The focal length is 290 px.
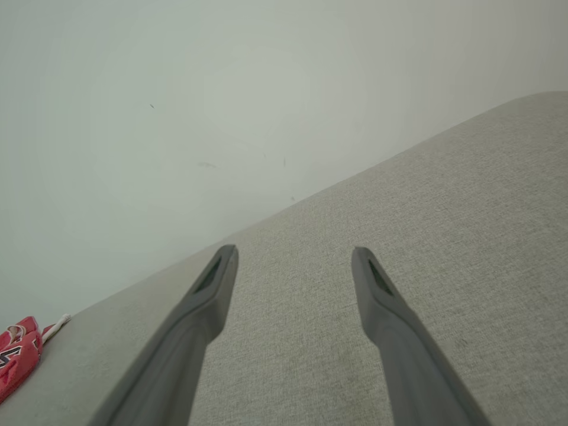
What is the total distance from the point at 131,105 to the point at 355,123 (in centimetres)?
47.8

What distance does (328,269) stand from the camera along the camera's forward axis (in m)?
0.267

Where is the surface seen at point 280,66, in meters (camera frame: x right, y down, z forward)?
(-0.006, -0.292, 0.576)

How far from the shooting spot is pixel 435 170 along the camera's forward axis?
31.6cm

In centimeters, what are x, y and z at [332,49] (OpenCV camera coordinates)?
(9.6, -32.1, 56.0)

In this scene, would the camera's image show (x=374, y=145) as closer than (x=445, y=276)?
No

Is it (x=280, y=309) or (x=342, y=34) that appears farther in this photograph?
(x=342, y=34)

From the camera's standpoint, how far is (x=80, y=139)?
653 millimetres

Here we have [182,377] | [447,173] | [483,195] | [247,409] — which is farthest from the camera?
[447,173]

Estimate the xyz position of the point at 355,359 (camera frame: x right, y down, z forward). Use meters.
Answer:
(0.047, 0.096, 0.188)

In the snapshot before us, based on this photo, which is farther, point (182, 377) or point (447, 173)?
point (447, 173)

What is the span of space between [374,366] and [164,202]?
2.177ft

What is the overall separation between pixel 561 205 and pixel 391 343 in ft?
0.738

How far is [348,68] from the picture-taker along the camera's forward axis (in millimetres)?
576

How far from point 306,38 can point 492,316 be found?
22.12 inches

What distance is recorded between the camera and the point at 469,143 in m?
0.332

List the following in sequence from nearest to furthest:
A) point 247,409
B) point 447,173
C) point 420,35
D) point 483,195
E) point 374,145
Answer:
1. point 247,409
2. point 483,195
3. point 447,173
4. point 420,35
5. point 374,145

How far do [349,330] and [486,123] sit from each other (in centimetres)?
32.8

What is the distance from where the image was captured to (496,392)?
0.457ft

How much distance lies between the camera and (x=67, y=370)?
1.265ft

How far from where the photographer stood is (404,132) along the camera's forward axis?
0.636 m

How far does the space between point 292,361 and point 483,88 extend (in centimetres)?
67.9

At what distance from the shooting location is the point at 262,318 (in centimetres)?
26.0
